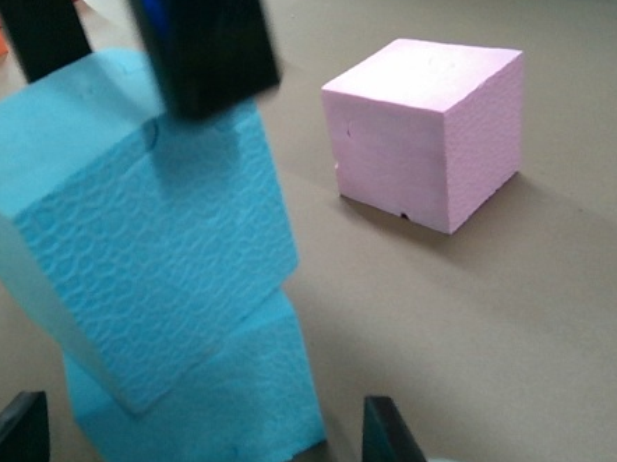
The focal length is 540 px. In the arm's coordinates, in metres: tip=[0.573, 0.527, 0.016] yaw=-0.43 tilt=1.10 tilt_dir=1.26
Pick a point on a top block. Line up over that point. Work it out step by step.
Top block: pixel (113, 208)
Spot straight below the gripper: (210, 406)
Offset right in the picture ≈ 0.002 m
Offset up in the picture ≈ -0.010 m (measured in the arm's xy plane; from this camera angle, the point appears above the landing spot)
Picture right, in the arm's axes = (cos(yaw), sin(yaw)) = (cos(-0.43), sin(-0.43)) = (0.909, -0.417)
Picture up, in the arm's axes = (-sin(yaw), cos(yaw)) = (0.417, 0.909)
Move = offset right × picture right + offset up × picture up = 0.002 × (0.909, -0.417) + (-0.010) × (0.417, 0.909) = (-0.002, -0.010) m
New position = tip + move = (0.573, 0.527) + (-0.002, -0.010) = (0.571, 0.517) m
Length of the move = √((-0.002)² + (-0.010)²) = 0.010 m
Already lined up (within 0.02 m)? 0.010 < 0.02, so yes
